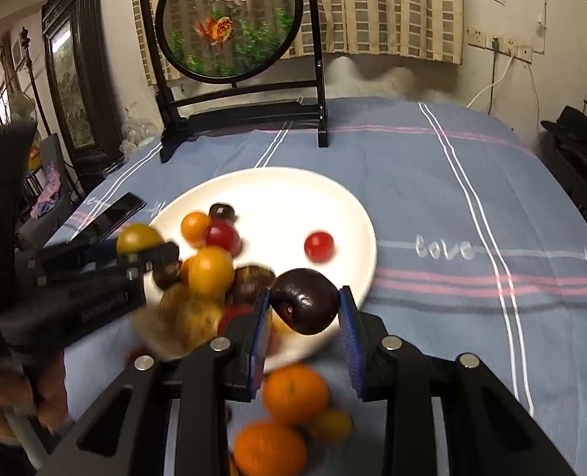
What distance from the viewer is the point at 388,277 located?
229 mm

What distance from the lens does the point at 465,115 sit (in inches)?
17.83

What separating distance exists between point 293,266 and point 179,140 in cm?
46.7

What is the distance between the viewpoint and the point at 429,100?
2.905 ft

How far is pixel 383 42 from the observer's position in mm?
739

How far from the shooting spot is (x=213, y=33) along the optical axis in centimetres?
36.8

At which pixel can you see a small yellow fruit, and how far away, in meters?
(331,424), 0.135 meters

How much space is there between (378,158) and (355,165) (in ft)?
0.13

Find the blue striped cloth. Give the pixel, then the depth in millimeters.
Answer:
(459,188), 292 millimeters

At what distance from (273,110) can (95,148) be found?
4.714 ft

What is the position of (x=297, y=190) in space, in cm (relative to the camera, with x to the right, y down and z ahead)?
(0.4, -5.7, 31.3)

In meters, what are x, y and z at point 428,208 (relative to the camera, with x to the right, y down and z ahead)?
(0.159, -0.034, 0.280)

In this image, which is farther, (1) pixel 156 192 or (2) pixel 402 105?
(2) pixel 402 105

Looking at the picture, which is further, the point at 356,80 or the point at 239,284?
the point at 356,80

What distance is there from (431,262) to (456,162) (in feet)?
0.68

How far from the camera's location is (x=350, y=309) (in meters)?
0.10

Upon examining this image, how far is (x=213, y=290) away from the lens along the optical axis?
0.19 m

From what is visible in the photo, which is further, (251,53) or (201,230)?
(251,53)

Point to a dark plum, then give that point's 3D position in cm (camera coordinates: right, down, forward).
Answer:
(306,301), at (0.5, 2.6, 10.6)

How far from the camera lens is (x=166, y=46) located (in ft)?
1.26
